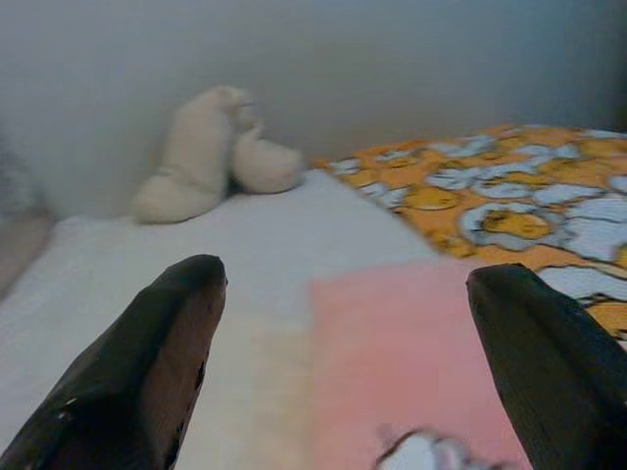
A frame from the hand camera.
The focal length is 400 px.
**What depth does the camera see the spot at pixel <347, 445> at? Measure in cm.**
26.4

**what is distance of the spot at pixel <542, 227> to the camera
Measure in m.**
0.675

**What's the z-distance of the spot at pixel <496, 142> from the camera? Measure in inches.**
47.2

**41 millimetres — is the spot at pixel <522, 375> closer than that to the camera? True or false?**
false

